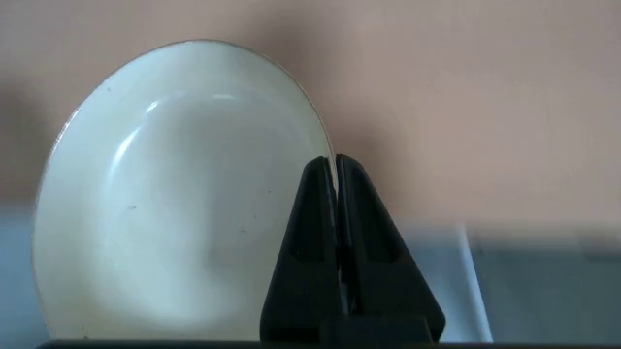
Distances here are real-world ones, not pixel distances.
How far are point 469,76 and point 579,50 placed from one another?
0.211 feet

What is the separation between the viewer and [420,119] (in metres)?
0.215

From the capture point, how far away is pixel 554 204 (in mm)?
179

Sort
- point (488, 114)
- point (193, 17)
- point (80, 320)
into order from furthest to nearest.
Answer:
point (193, 17), point (488, 114), point (80, 320)

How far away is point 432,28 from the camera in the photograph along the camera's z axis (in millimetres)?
231

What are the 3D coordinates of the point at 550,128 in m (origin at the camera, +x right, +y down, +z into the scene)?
(0.144, -0.028, 0.190)

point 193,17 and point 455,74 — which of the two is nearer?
point 455,74

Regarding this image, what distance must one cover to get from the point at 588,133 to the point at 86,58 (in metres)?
0.442

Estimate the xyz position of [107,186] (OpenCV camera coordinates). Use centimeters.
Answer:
(-11.2, 0.7, 17.3)

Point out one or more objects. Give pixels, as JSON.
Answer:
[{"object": "plate", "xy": [175, 194]}]

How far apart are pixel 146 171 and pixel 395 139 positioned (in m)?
0.155

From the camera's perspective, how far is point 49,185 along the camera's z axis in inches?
6.26

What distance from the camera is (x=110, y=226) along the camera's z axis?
170 mm

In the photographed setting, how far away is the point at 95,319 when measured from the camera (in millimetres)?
151

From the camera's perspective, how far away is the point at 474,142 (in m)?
0.200

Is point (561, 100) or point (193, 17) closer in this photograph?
point (561, 100)

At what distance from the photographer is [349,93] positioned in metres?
0.236

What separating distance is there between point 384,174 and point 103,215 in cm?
16.8
